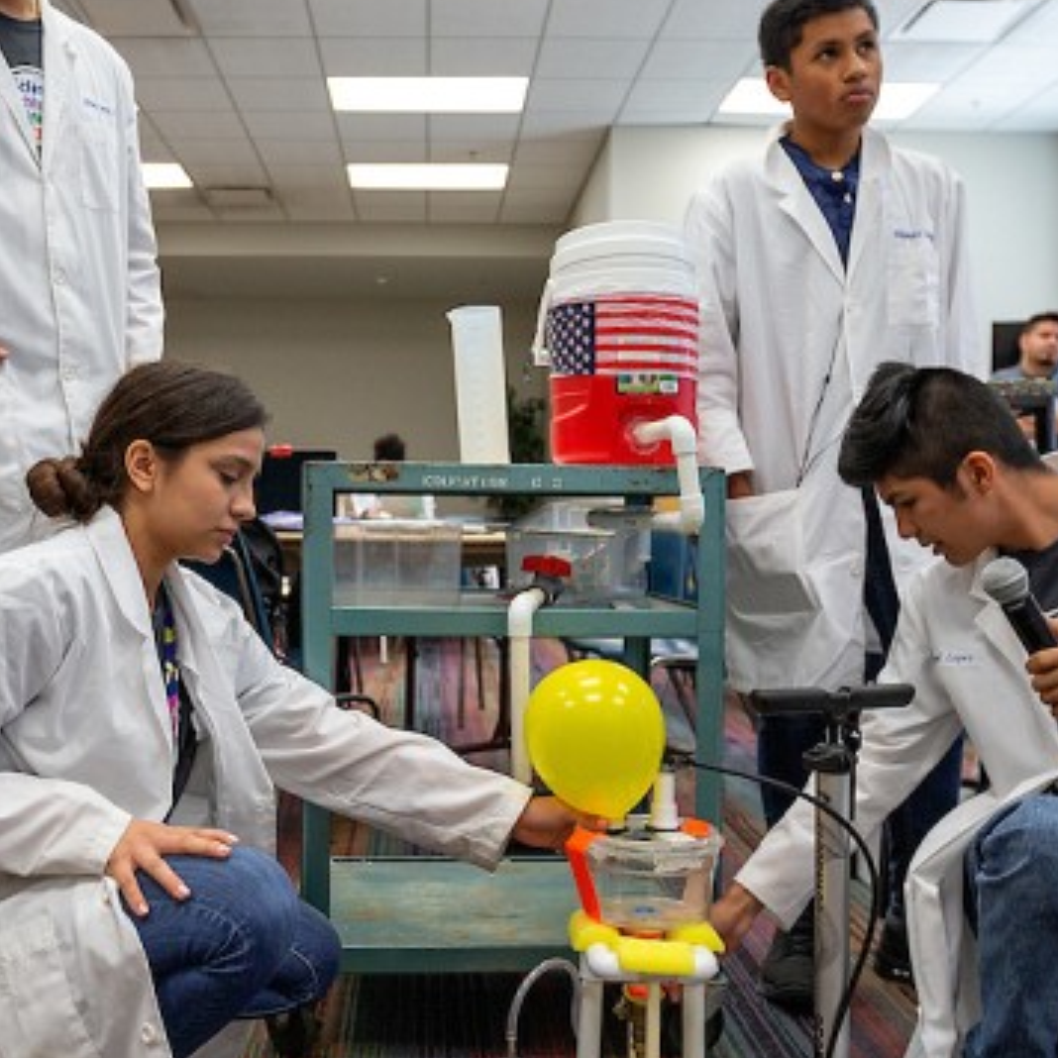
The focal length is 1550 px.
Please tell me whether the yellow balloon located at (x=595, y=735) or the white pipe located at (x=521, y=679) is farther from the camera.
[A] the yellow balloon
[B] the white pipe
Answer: [B] the white pipe
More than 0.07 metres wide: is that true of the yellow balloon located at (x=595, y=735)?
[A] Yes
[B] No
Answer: [A] Yes
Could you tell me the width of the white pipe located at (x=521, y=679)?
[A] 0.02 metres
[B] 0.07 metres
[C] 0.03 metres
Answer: [C] 0.03 metres
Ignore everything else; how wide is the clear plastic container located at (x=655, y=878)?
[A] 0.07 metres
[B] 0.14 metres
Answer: [B] 0.14 metres
